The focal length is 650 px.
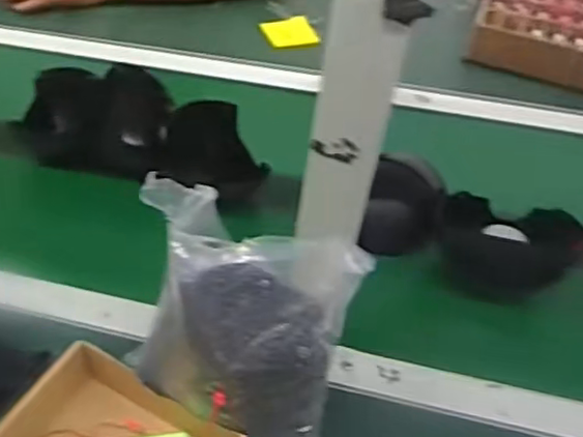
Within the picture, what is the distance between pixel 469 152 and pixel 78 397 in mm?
657

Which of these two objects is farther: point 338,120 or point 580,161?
point 580,161

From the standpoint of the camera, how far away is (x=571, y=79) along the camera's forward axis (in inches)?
37.25

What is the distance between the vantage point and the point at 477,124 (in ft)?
3.121

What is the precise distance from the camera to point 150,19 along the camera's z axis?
40.18 inches

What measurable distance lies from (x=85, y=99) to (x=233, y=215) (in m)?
0.223

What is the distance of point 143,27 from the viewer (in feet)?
3.324

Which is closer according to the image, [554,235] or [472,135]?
[554,235]

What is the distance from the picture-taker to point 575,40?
939mm

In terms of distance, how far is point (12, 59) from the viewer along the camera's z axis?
1.338 m

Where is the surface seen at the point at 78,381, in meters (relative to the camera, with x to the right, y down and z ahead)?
(-0.181, 0.138, 0.521)

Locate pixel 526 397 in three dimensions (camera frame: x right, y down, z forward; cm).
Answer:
(20.9, 16.3, 61.4)

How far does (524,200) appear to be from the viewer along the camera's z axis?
1.000 meters

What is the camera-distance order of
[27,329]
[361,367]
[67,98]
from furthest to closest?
[67,98]
[361,367]
[27,329]

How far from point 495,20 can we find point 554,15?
0.280 feet

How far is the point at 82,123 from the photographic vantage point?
74.8 cm

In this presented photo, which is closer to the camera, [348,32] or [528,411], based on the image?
[348,32]

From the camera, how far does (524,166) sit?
97.9 cm

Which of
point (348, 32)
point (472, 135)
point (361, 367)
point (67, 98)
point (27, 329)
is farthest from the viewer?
point (472, 135)

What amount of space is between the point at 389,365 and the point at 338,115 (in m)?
0.289

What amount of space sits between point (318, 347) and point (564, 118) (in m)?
0.646

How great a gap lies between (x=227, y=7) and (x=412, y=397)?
27.15 inches

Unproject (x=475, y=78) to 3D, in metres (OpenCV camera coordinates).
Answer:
(0.252, -0.195, 0.976)
